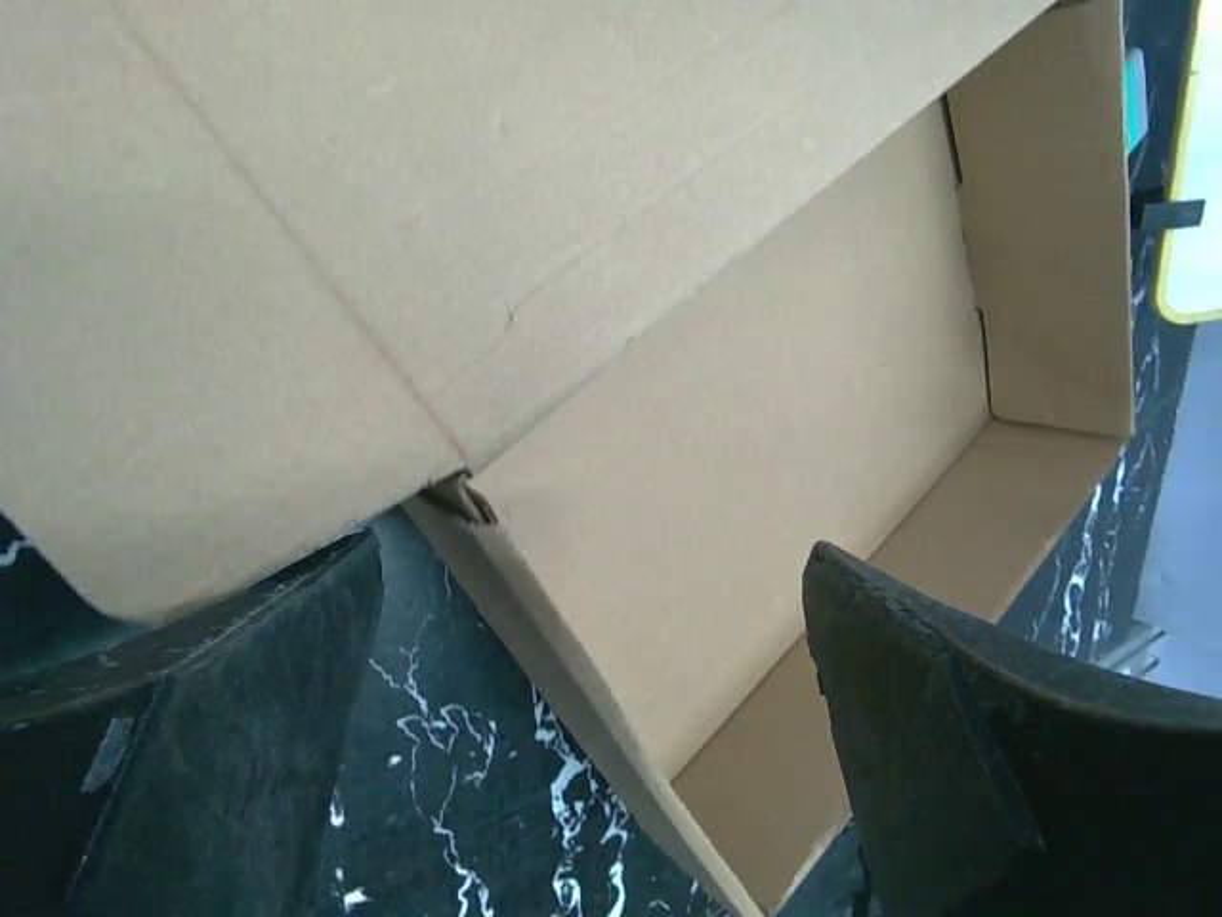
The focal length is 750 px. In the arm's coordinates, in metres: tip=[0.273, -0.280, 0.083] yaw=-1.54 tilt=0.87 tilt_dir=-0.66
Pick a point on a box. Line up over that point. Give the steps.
Box: pixel (676, 272)
Spot straight below the gripper: (444, 486)
Gap right in the image ~ 0.027 m
Gap up in the image ~ 0.055 m
Image right, in the arm's axes = (cos(yaw), sin(yaw)) = (cos(-1.54), sin(-1.54)) = (0.031, -1.000)
Image up, in the arm's axes = (-sin(yaw), cos(yaw)) = (1.000, 0.031)
Move = gap right * image right + gap up * image up = 0.027 * (0.031, -1.000) + 0.055 * (1.000, 0.031) = (0.056, -0.025) m
Goal = tip + move = (0.273, -0.280) + (0.056, -0.025) = (0.329, -0.305) m
Distance to move = sqrt(0.056**2 + (-0.025)**2) = 0.061 m
Already lined up (within 0.02 m)? 0.061 >= 0.02, so no
